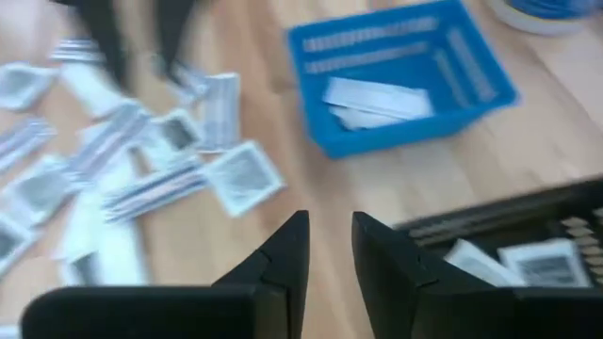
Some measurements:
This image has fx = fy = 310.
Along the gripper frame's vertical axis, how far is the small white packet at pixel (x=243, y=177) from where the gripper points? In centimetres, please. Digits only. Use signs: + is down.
4.5

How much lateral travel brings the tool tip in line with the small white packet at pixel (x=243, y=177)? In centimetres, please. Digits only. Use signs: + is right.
-6.2

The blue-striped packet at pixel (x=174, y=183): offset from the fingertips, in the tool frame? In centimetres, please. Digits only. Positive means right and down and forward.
-12.3, 5.0, 15.3

